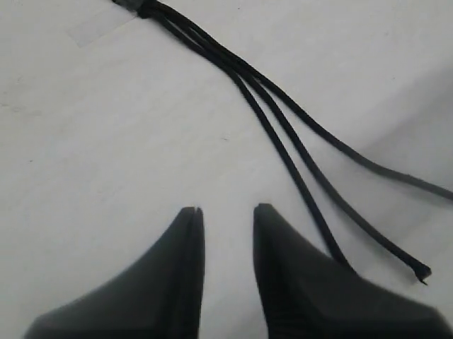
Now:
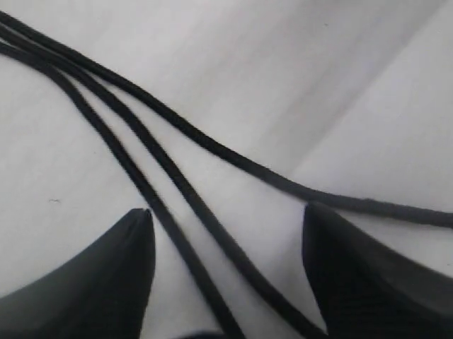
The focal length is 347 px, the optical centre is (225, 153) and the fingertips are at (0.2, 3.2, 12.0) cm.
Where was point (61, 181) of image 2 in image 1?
[228, 129]
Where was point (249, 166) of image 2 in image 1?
[343, 147]
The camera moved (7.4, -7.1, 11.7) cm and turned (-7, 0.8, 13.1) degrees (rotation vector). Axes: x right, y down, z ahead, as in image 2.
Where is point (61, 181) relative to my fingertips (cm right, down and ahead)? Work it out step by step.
In image 1: (228, 129)
Lens distortion: small
With the camera's turn undone = (228, 129) rotated by (7, -0.8, -13.1) degrees = (213, 87)
Disparity in x = 213 − 61 = 152 px
Pixels from centre = 213 − 225 = -12 px
Depth = (focal length × move right − pixels from centre × move ahead) ÷ disparity = (347 × 7.4 − (-12) × 11.7) ÷ 152 = (2567.8 − (-140.4)) ÷ 152 = 2708.2 ÷ 152 = 17.8 cm
Right of the camera = (x − centre x) × depth ÷ focal length = (61 − 225) × 17.8 ÷ 347 = -8.4 cm
Down from the camera = (y − centre y) × depth ÷ focal length = (181 − 153) × 17.8 ÷ 347 = 1.4 cm
From the fingertips = (right, down, depth) − fingertips = (-8.4, 1.4, 17.8) − (0.2, 3.2, 12.0) = (-8.6, -1.8, 5.8) cm
Between the fingers? no
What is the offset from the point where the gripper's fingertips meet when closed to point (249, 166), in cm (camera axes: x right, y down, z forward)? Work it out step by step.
In image 1: (343, 147)
Lens distortion: small
With the camera's turn undone = (343, 147) rotated by (7, -0.8, -13.1) degrees = (330, 78)
Disparity in y = 78 − 166 = -88 px
Pixels from centre = 78 − 153 = -75 px
Depth = (focal length × move down − pixels from centre × move ahead) ÷ disparity = (347 × (-7.1) − (-75) × 11.7) ÷ (-88) = (-2463.7 − (-877.5)) ÷ (-88) = -1586.2 ÷ (-88) = 18.0 cm
Right of the camera = (x − centre x) × depth ÷ focal length = (249 − 225) × 18.0 ÷ 347 = 1.2 cm
Down from the camera = (y − centre y) × depth ÷ focal length = (166 − 153) × 18.0 ÷ 347 = 0.7 cm
From the fingertips = (right, down, depth) − fingertips = (1.2, 0.7, 18.0) − (0.2, 3.2, 12.0) = (1.0, -2.5, 6.0) cm
Between the fingers? no
